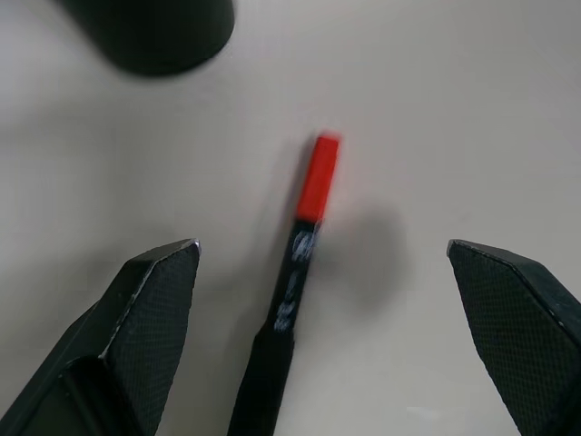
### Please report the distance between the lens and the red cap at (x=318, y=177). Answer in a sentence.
The distance from the camera to the red cap at (x=318, y=177) is 12.5 centimetres.

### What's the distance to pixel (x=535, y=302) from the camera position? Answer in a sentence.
Relative to the camera, pixel (x=535, y=302) sits at a depth of 6.5 centimetres.

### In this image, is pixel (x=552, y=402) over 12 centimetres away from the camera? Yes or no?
no

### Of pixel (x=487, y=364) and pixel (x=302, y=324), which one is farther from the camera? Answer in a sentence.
Comparing how far pixel (x=302, y=324) and pixel (x=487, y=364) are from the camera, the farther is pixel (x=302, y=324).

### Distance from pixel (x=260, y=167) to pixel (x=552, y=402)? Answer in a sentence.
The Euclidean distance from pixel (x=552, y=402) to pixel (x=260, y=167) measures 10.2 centimetres.

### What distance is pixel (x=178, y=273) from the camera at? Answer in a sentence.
Along the camera's viewing axis, pixel (x=178, y=273) is 8.4 centimetres out.

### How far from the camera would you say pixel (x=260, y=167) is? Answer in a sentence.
From where the picture was taken, pixel (x=260, y=167) is about 13.0 centimetres away.

